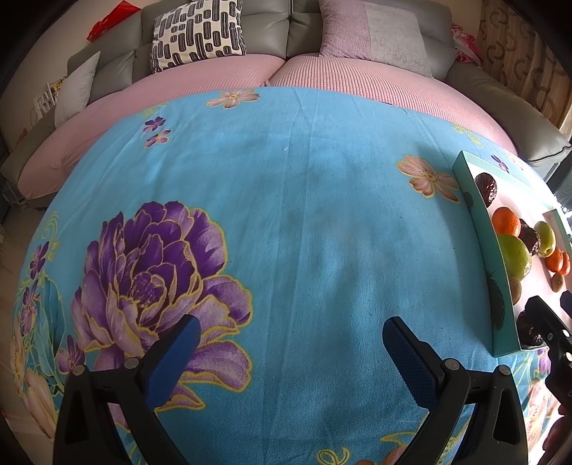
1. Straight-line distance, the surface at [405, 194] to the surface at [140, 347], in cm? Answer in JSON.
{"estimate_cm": 25.1}
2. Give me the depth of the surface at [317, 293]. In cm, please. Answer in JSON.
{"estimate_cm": 13.6}
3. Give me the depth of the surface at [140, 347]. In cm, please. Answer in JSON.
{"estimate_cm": 11.4}
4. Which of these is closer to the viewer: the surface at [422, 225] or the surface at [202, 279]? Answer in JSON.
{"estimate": "surface at [202, 279]"}
